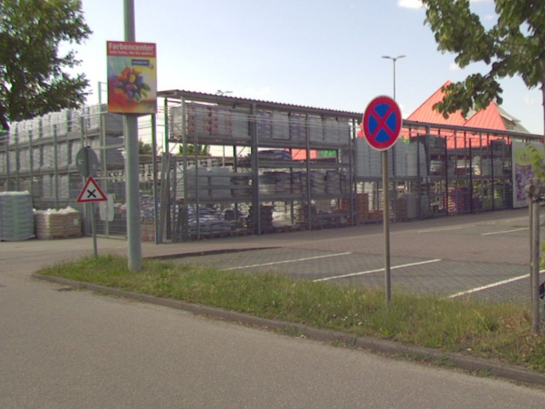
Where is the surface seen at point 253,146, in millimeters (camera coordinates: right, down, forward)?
(-613, -1996, 20799)

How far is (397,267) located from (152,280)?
15.7 ft

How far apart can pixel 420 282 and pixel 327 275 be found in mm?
1880

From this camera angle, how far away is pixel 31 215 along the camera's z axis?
2176 cm

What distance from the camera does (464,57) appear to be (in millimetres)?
5513

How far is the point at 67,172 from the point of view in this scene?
22975 millimetres

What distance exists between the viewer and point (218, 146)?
2119 cm

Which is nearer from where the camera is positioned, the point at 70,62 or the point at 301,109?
the point at 301,109

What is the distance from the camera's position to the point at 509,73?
5.69 metres

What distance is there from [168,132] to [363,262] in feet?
33.3

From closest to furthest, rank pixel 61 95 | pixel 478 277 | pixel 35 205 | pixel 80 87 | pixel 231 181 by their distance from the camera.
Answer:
pixel 478 277
pixel 231 181
pixel 35 205
pixel 61 95
pixel 80 87

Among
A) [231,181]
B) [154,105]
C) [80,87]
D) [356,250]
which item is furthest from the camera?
[80,87]

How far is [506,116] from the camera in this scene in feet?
192

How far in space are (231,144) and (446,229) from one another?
882 cm

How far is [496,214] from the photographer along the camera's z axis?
102 feet

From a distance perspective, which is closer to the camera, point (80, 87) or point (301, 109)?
point (301, 109)

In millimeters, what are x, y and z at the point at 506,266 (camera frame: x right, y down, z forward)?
(4445, 1155, 10619)

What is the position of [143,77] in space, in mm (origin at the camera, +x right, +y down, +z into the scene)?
(-2203, -2151, 10465)

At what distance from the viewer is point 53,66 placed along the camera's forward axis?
191ft

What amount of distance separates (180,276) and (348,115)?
635 inches

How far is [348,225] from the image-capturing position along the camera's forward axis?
24257 millimetres

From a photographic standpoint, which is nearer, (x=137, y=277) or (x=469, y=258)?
(x=137, y=277)

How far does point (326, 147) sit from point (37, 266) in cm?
1257
